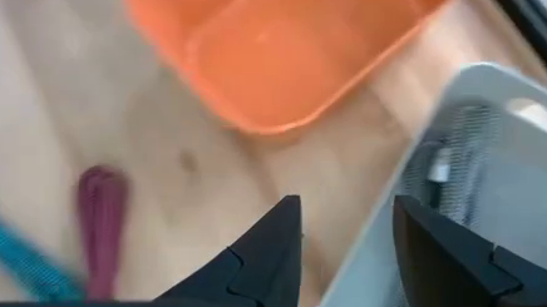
Question: How far does the white bin located at (521, 239) lie from the point of view of this shot (m)? Number only.
Answer: 0.259

Question: Say the depth of the spot at pixel (247, 10). [m] Number only.
Answer: 0.325

Question: what depth is the spot at pixel (481, 273) at
[m] Number only.
Answer: 0.062

Question: What's the distance from my viewpoint to the spot at pixel (151, 110) (m)? Number only.
Answer: 0.312

Question: How far does the camera sit from the spot at pixel (30, 134) (m)? Number only.
Answer: 0.315

Question: What's the camera's distance to the spot at pixel (259, 154) (m)? Number only.
Answer: 0.295

Question: What's the depth of the spot at pixel (261, 110) in this frame (m)? Number only.
Answer: 0.302

